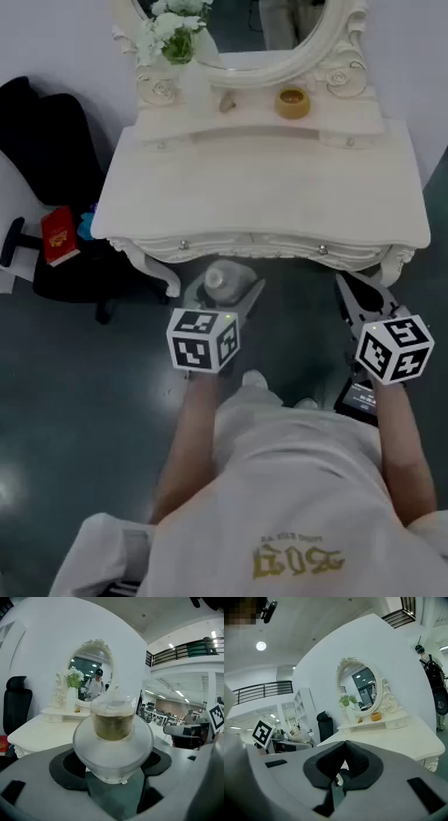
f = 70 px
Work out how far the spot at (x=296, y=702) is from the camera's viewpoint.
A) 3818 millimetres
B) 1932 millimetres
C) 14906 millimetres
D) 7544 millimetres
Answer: B
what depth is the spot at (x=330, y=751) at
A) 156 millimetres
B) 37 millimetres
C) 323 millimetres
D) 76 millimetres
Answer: D
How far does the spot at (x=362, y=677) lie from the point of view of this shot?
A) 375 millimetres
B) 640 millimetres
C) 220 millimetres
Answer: B
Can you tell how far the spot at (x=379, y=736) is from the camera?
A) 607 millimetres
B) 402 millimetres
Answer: B
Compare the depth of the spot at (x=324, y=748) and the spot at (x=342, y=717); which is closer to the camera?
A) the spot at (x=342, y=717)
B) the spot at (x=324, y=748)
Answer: B
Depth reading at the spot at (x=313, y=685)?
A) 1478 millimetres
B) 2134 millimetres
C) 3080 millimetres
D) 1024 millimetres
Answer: A
